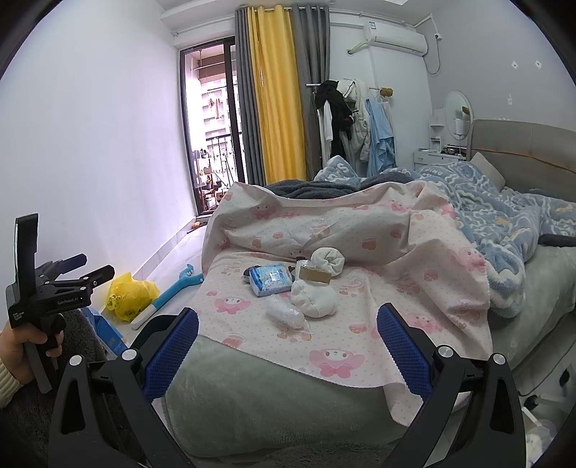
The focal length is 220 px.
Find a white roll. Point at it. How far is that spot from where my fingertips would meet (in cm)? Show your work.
Where the fingertips would meet: at (289, 304), depth ≈ 12.9 cm
White roll: at (328, 261), depth ≈ 45.1 cm
Ahead = object depth − fingertip depth = 45.1 − 12.9 = 32.2 cm
Right of the fingertips ≈ 8.3 cm
Down from the fingertips ≈ 0.2 cm
Distance = √(ahead² + right² + down²) = √(32.2² + 8.3² + 0.2²) = 33.3 cm
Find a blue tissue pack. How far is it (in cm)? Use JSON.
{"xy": [272, 279], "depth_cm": 40.6}
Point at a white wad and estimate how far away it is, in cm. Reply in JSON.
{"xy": [315, 299], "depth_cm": 32.9}
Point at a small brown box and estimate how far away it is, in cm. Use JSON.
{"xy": [315, 275], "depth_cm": 34.5}
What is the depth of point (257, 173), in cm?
211.0
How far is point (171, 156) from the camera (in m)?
1.930
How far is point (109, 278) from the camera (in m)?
0.203
